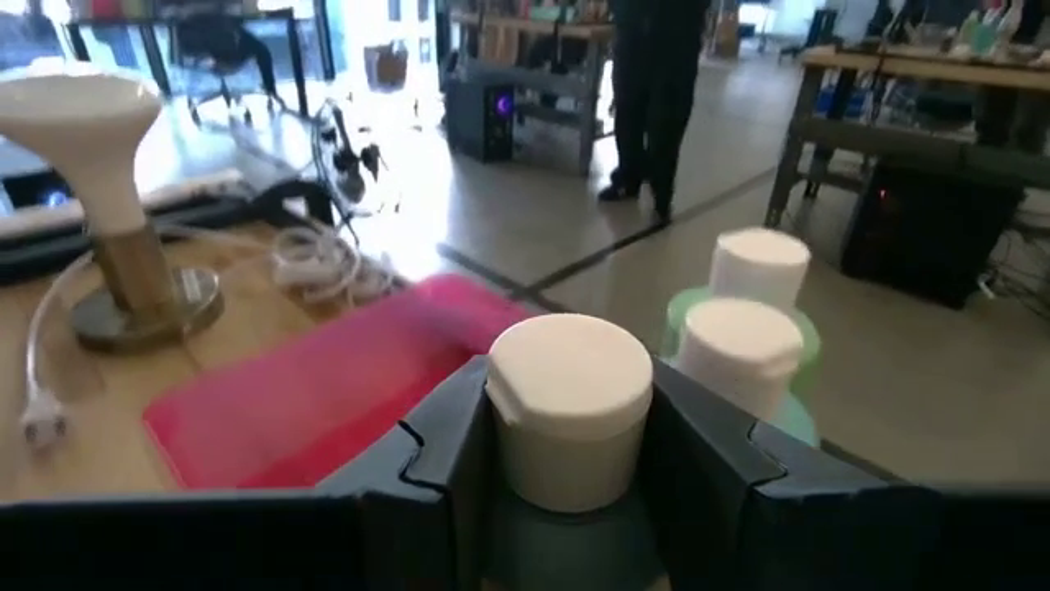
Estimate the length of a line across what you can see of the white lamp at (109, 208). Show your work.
Real span ≈ 18.6 cm
Edges: (63, 64), (153, 343)
Apparent span = √((153 − 63)² + (343 − 64)²) = 293 px
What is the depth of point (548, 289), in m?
2.158
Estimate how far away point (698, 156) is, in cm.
371.4
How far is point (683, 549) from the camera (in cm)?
8.2
